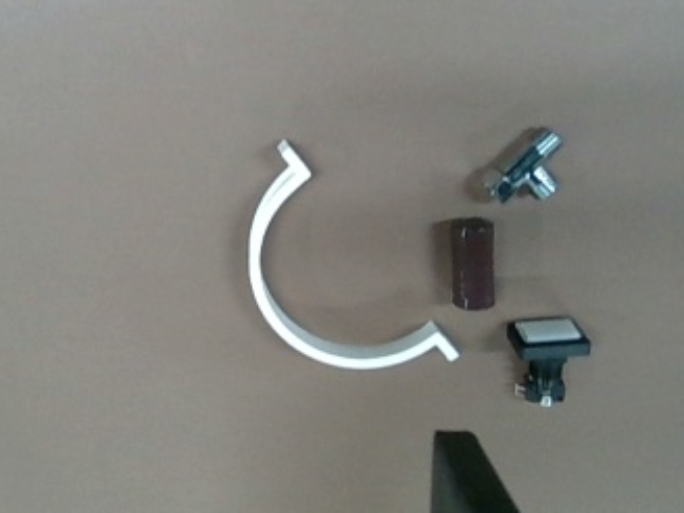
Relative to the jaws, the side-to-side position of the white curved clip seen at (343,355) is eight centimetres right.
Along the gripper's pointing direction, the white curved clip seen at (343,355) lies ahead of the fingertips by forty-two centimetres.
